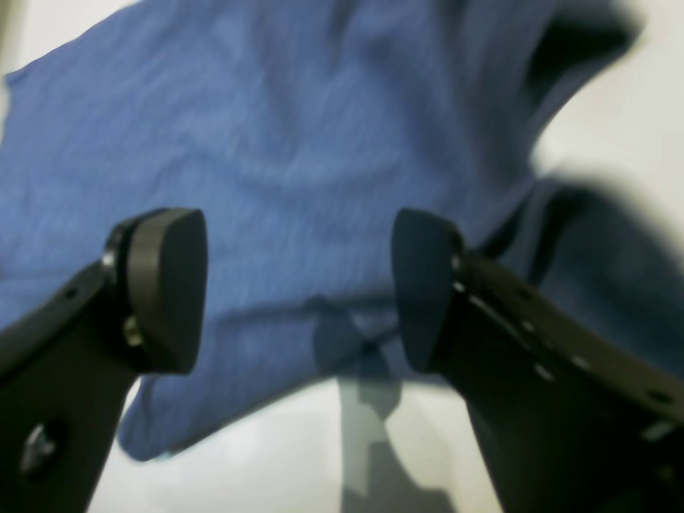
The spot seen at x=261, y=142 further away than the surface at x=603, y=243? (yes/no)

yes

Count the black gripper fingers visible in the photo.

Two gripper fingers.

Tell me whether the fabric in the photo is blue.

Yes, the fabric is blue.

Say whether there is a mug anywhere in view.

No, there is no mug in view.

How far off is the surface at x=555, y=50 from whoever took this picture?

It's roughly 18.0 centimetres from the lens.

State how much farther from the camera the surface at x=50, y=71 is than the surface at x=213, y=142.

Something like 13.6 centimetres.

